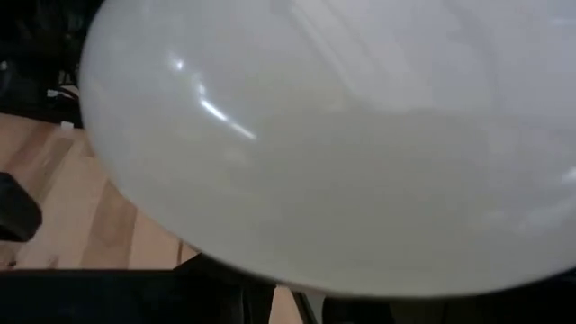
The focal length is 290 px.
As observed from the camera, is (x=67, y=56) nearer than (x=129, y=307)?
No

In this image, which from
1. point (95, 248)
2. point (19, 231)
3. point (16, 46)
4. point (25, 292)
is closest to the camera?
point (25, 292)

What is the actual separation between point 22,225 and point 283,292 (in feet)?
0.91

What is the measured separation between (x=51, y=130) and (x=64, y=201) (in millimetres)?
182

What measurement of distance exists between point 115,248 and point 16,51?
0.33m

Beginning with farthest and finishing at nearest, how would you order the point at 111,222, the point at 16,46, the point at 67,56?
1. the point at 67,56
2. the point at 16,46
3. the point at 111,222

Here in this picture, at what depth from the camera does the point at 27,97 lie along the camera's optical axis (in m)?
0.44

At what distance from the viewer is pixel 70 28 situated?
0.45 meters

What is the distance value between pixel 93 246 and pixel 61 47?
32.0 cm

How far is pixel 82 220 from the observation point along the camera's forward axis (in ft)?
1.11

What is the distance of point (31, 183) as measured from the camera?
355 mm

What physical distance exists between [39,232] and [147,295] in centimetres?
36.7

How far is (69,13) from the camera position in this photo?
1.464ft

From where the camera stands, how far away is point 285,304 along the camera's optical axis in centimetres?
35.0

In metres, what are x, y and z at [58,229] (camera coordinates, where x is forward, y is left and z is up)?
(0.314, 0.252, -0.071)

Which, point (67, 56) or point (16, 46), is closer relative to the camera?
point (16, 46)

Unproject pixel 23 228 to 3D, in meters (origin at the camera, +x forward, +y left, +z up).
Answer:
(0.167, 0.154, -0.037)

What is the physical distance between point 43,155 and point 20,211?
316 millimetres

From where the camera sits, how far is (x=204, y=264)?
0.06 m

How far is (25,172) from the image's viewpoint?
1.200 feet

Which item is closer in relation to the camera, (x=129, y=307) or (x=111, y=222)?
(x=129, y=307)

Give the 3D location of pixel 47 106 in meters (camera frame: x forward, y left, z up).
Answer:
(0.468, 0.395, 0.095)

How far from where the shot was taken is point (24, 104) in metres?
0.44
